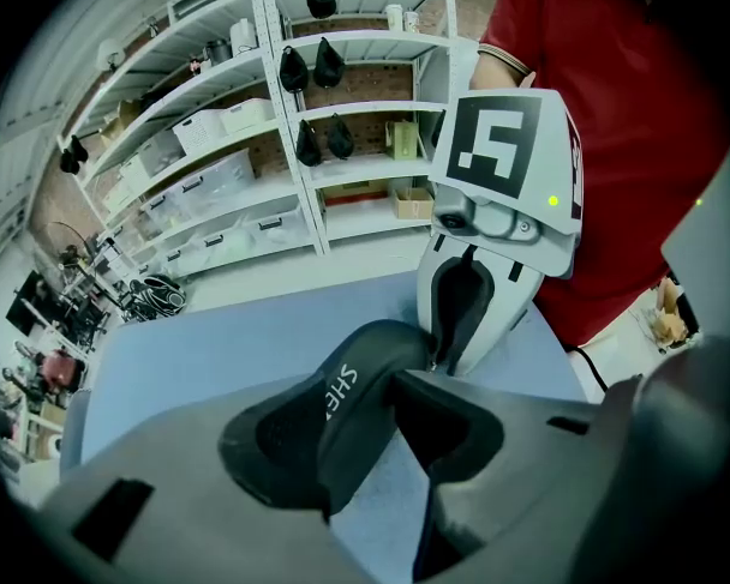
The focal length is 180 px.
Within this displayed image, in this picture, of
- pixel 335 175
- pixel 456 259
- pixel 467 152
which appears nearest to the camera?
pixel 467 152

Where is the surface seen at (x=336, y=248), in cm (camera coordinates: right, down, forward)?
(-24.1, -37.1, 151.4)

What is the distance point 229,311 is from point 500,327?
0.300 metres

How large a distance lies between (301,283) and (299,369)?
1.234 m

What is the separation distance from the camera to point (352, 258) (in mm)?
1435

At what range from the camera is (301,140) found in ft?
2.733

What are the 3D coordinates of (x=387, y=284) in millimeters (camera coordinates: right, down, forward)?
(27, -9, 223)

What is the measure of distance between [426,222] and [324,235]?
0.851 metres

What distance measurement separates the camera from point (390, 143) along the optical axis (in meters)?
1.240

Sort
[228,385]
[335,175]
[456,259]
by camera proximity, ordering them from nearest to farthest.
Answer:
1. [456,259]
2. [228,385]
3. [335,175]

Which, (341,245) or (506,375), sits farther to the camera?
(341,245)

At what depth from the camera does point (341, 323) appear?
0.653ft

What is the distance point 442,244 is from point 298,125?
48.05 inches

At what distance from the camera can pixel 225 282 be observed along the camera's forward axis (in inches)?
54.83

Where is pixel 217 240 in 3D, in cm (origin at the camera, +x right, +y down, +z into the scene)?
(-117.3, -40.2, 117.6)

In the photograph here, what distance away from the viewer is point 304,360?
178mm

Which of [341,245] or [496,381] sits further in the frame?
[341,245]

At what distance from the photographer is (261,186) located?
1.176 metres

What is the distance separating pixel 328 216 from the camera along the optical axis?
5.223 feet

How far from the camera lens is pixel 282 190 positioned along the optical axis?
1.067m

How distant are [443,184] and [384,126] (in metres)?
1.914

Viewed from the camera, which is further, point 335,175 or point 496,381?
point 335,175

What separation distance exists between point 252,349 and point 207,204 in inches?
59.82
